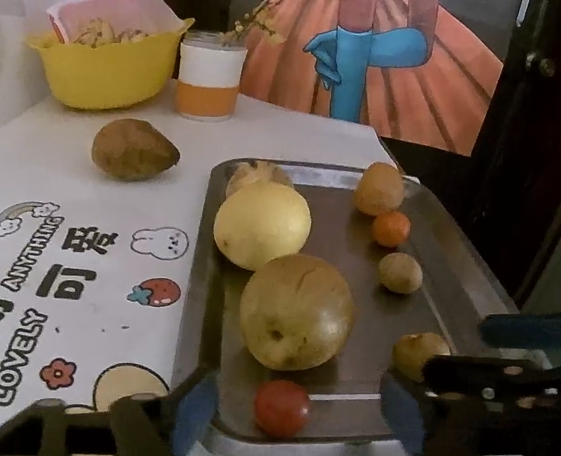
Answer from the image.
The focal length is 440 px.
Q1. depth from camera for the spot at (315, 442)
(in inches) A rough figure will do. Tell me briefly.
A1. Measured from the camera, the spot at (315, 442) is 6 in away.

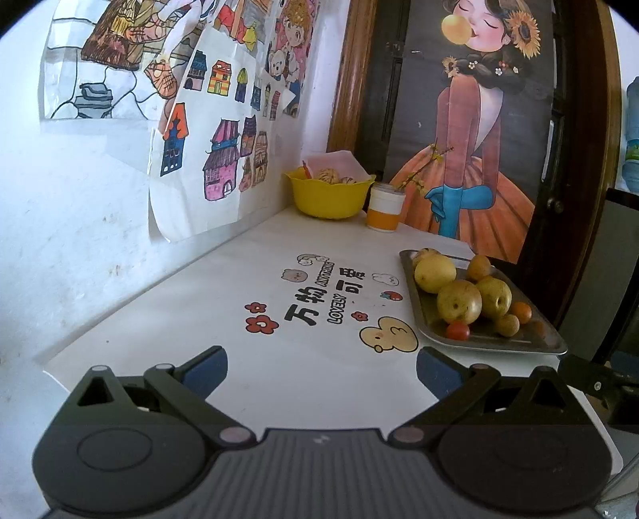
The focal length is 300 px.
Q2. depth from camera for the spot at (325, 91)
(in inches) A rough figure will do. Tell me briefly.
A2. Measured from the camera, the spot at (325, 91) is 28 in away.

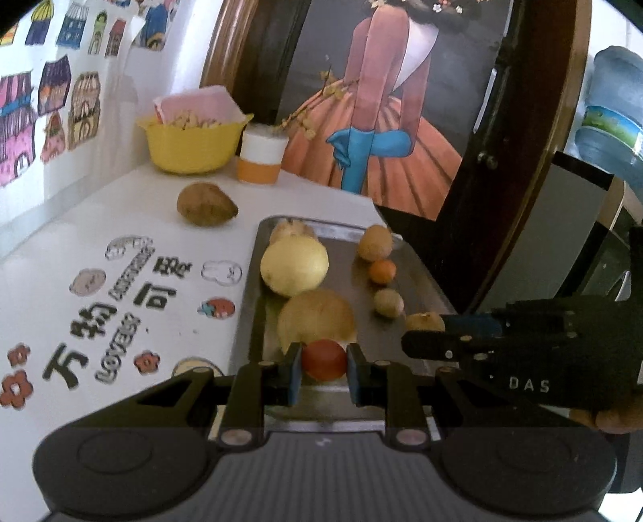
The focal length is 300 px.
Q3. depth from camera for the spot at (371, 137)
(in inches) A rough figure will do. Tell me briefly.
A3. Measured from the camera, the spot at (371, 137) is 32 in away.

